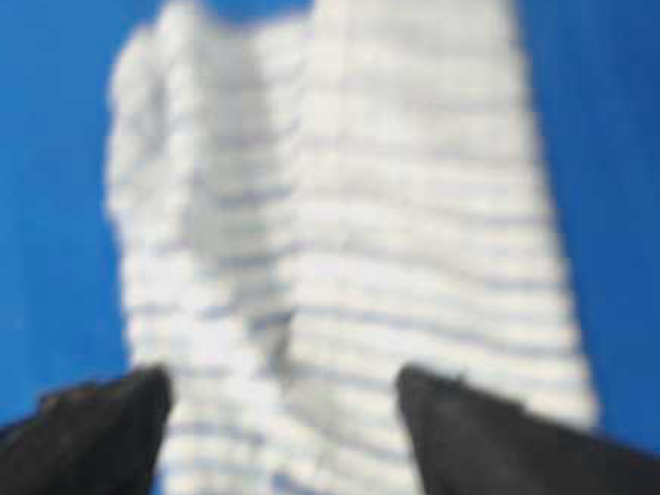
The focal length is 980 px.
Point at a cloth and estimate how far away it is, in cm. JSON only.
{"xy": [332, 212], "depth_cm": 41.3}
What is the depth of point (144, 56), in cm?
43.2
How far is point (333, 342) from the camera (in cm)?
38.9
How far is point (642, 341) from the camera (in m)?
0.410
